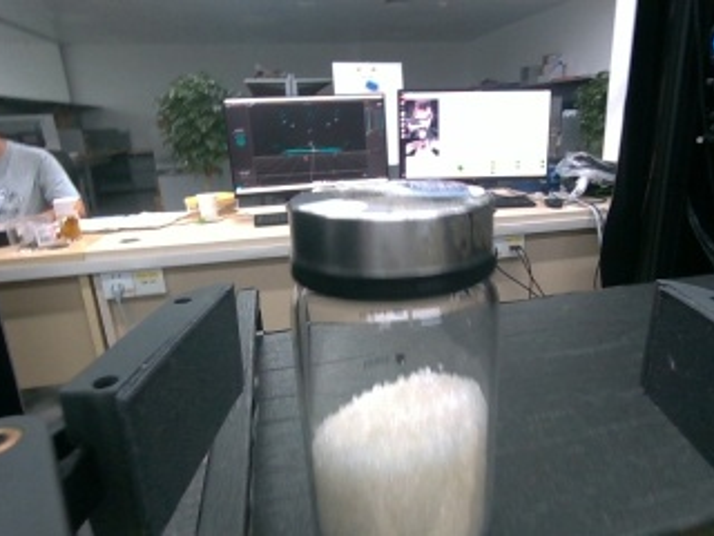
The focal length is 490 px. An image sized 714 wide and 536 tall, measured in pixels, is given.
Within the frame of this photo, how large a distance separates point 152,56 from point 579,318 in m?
4.802

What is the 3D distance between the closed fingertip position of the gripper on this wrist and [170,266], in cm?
144.4

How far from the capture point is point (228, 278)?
1.485 meters

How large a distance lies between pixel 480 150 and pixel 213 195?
1037mm

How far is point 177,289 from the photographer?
1470 millimetres

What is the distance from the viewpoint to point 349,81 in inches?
141.73

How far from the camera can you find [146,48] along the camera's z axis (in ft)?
14.070

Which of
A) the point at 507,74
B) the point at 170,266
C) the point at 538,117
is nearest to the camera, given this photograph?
the point at 170,266

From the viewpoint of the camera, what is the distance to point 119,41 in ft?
13.932

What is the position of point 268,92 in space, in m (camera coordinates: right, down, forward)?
(-0.662, -1.335, 3.773)

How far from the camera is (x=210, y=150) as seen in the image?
3300 mm

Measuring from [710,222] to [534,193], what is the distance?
32.48 inches

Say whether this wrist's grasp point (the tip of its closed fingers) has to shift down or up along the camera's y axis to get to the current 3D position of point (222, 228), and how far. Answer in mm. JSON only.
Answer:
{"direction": "up", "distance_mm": 134}

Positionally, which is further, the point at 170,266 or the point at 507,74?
the point at 507,74

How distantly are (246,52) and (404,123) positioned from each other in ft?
10.106

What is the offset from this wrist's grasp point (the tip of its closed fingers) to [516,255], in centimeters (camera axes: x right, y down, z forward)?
(54.6, -5.1, 156.4)

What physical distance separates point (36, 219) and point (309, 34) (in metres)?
3.532

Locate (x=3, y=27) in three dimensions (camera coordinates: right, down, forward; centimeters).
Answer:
(-260.2, -177.7, 383.7)

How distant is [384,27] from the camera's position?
14.515 feet

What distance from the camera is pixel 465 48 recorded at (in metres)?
4.734

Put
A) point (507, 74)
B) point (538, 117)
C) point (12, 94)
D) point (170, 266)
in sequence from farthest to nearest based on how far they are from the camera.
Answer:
point (507, 74)
point (12, 94)
point (538, 117)
point (170, 266)

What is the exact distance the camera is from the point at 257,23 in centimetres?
424.3

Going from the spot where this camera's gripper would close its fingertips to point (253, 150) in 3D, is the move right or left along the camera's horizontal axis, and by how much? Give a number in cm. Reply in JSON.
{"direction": "left", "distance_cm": 39.5}

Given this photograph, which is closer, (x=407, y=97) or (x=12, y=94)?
(x=407, y=97)

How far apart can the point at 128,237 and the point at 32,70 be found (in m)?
3.430

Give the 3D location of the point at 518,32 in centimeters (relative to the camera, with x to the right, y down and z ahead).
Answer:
(155.2, -225.8, 451.8)

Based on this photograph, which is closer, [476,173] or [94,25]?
[476,173]
